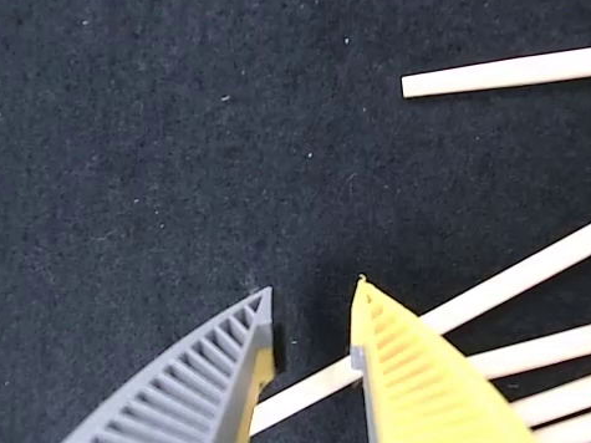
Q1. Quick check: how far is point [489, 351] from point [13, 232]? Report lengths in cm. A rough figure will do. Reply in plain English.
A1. The distance of point [489, 351] from point [13, 232] is about 12 centimetres.

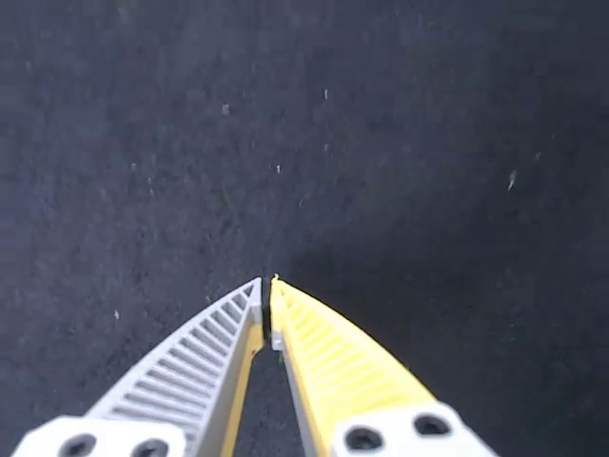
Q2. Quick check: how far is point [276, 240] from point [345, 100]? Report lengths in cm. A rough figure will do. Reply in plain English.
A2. The distance of point [276, 240] from point [345, 100] is about 5 centimetres.

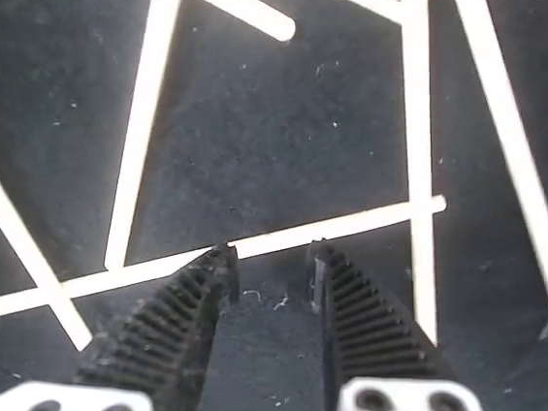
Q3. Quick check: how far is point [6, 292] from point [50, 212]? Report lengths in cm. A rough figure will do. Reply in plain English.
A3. The distance of point [6, 292] from point [50, 212] is about 4 centimetres.

